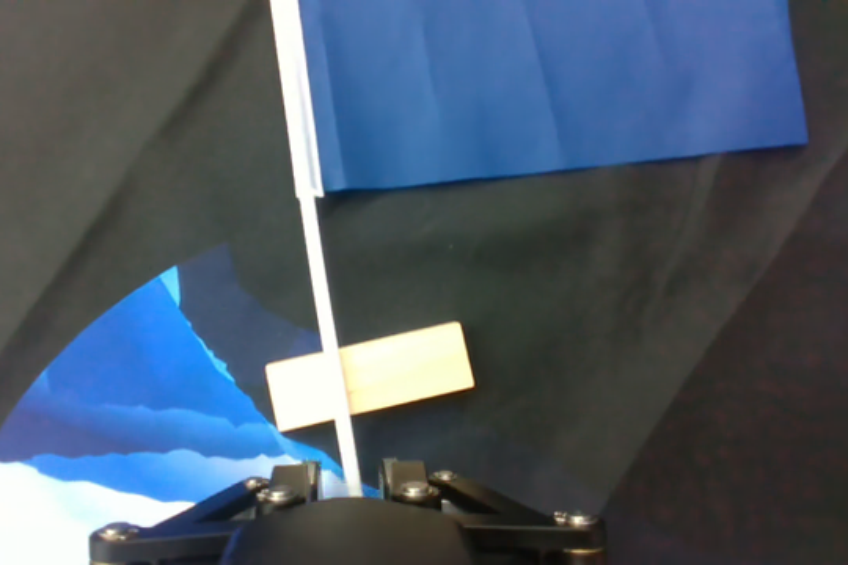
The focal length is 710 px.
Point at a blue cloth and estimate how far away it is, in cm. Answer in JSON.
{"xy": [473, 88], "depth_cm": 28.0}
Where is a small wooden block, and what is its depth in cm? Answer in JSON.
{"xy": [407, 368], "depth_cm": 26.3}
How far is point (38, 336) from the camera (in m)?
0.269
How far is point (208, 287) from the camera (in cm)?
27.3
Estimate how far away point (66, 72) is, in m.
0.274
